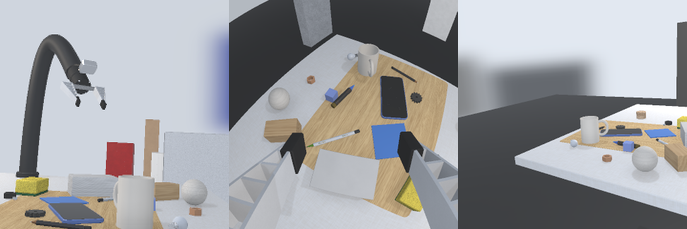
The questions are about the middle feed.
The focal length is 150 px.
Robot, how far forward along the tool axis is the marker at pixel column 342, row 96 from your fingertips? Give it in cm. 33.0 cm
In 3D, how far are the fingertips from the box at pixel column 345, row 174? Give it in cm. 20.6 cm
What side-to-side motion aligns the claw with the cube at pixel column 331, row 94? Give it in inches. 2.2 in to the left
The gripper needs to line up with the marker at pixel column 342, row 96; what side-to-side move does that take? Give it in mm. 26 mm to the left
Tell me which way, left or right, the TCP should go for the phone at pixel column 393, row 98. Right
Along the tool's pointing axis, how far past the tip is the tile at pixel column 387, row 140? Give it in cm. 23.6 cm
